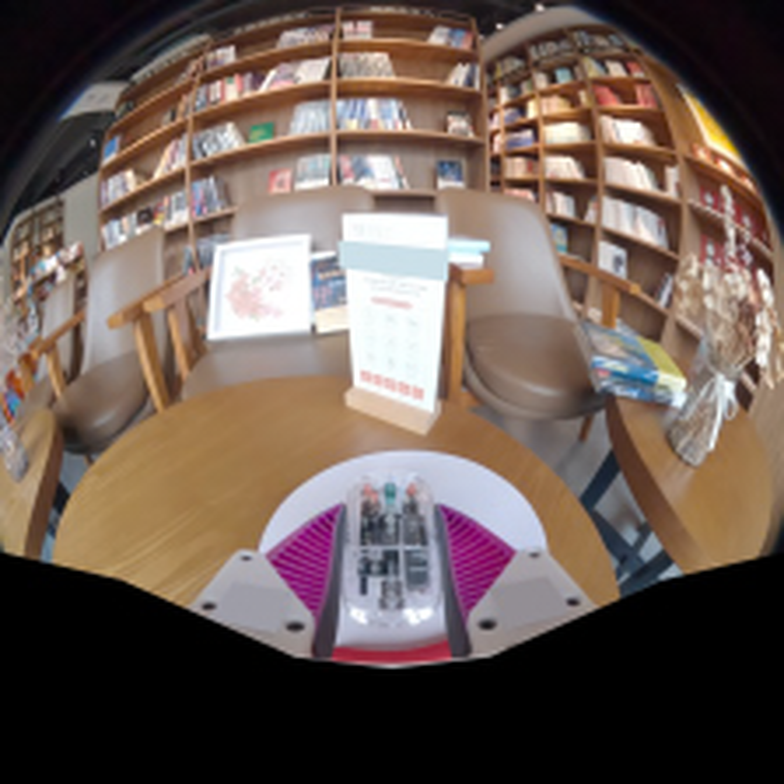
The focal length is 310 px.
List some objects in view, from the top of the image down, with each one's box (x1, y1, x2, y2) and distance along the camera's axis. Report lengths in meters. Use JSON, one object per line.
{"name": "book", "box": [438, 161, 466, 189], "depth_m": 1.509}
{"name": "book", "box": [270, 168, 294, 192], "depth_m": 1.470}
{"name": "brown leather chair", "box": [147, 186, 374, 399], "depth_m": 0.788}
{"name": "brown leather chair", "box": [434, 189, 602, 420], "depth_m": 0.696}
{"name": "white framed picture", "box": [206, 234, 312, 340], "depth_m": 0.757}
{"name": "book", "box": [598, 242, 626, 280], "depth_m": 1.675}
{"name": "book", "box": [312, 252, 350, 332], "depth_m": 0.771}
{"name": "book", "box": [578, 322, 686, 392], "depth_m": 0.407}
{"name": "white round placemat", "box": [259, 452, 546, 651], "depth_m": 0.275}

